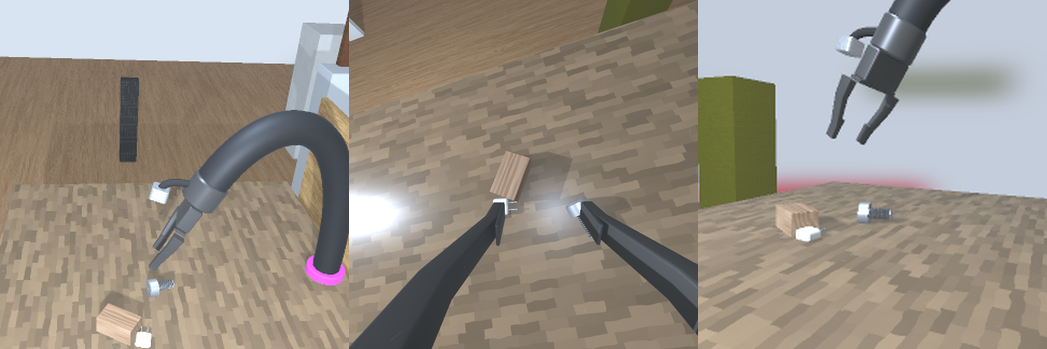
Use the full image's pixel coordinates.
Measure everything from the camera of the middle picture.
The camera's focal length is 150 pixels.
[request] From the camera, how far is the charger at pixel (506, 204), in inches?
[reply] 10.7 in
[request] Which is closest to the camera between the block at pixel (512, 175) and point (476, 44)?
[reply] The block at pixel (512, 175)
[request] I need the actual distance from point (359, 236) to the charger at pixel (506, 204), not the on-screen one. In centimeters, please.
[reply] 32.4 cm
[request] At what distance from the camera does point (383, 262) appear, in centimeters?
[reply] 29.7 cm
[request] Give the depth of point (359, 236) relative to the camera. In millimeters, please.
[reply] 317 mm
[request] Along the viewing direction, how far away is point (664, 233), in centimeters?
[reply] 23.8 cm
